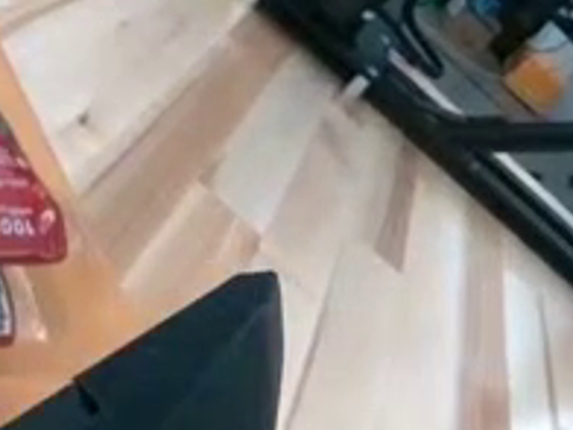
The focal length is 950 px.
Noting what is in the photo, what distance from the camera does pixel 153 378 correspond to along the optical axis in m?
0.080

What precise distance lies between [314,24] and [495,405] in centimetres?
36.7

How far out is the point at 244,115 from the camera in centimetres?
63.9

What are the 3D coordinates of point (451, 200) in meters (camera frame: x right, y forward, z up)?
(0.144, 0.814, 0.013)

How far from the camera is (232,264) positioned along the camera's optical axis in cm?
49.3

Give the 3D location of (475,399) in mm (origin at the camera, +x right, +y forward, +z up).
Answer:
(113, 564, -109)

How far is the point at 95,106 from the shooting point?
1.684 ft

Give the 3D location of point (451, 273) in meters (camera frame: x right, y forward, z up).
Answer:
(0.122, 0.691, -0.042)

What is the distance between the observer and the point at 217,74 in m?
0.658

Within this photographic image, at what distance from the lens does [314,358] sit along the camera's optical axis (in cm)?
48.1

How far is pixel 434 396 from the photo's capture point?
21.03 inches

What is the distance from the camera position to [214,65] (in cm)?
66.3

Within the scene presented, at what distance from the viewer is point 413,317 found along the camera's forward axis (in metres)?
0.594
